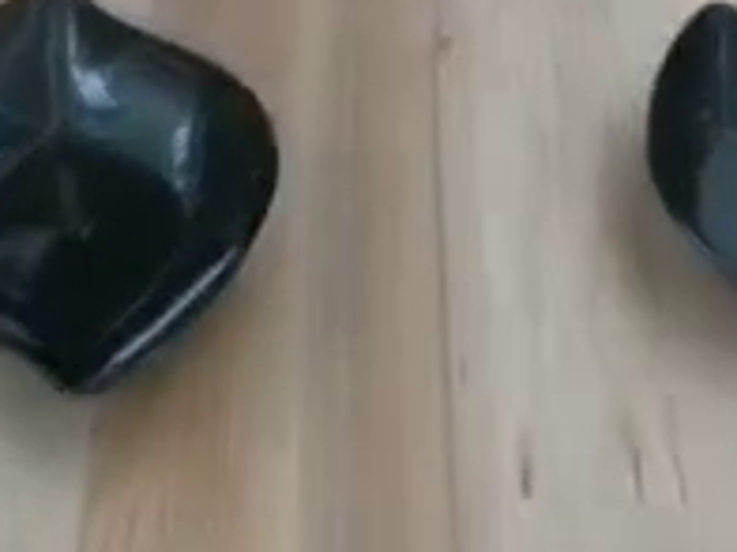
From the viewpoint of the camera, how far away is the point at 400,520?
0.865ft

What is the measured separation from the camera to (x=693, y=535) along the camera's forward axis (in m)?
0.268

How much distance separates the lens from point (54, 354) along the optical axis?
10.08 inches

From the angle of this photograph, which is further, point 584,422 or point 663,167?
point 663,167

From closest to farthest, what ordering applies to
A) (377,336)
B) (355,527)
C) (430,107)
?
(355,527) < (377,336) < (430,107)

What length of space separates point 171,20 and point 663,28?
140 mm

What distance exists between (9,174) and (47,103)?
21 mm

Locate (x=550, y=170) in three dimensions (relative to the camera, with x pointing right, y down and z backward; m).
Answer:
(0.049, -0.028, -0.326)

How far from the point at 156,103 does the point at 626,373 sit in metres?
0.127

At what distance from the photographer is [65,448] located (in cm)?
26.6

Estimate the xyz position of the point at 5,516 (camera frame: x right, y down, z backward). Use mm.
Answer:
(-72, 49, -256)

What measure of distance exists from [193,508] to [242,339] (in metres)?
0.043

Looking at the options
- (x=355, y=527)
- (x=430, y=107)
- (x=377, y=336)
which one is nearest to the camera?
(x=355, y=527)

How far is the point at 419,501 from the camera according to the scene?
0.267m

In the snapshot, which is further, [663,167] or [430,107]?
[430,107]

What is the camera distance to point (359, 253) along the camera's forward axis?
304 millimetres

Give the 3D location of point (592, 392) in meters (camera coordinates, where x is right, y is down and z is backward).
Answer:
(0.054, 0.028, -0.287)

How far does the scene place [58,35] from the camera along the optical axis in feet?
0.986

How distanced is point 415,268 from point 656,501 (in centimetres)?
8.2

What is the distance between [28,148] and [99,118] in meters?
0.018

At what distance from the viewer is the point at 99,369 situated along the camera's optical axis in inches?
9.98

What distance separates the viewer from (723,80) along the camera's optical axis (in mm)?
322
